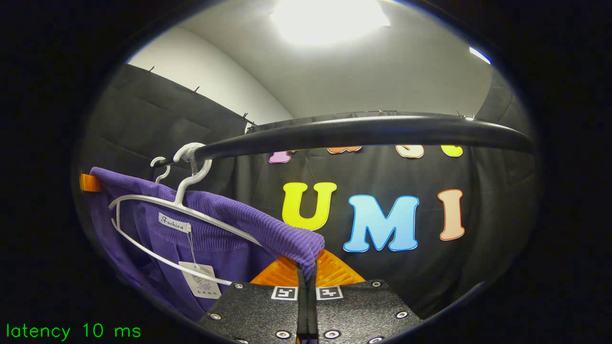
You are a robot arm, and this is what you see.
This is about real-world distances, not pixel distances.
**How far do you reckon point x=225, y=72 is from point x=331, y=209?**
roughly 6.5 feet

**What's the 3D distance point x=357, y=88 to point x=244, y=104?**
5.2 feet

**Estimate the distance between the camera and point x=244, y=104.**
That's 5.2 feet.

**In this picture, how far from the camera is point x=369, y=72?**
Approximately 4.8 feet.

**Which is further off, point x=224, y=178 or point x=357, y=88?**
Point x=357, y=88 is deeper.

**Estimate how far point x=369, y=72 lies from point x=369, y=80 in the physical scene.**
My estimate is 0.5 feet.

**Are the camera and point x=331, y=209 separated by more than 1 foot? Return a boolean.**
true

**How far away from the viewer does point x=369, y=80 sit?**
Roughly 5.2 feet from the viewpoint.

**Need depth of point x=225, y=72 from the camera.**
Point x=225, y=72 sits about 4.0 feet away.

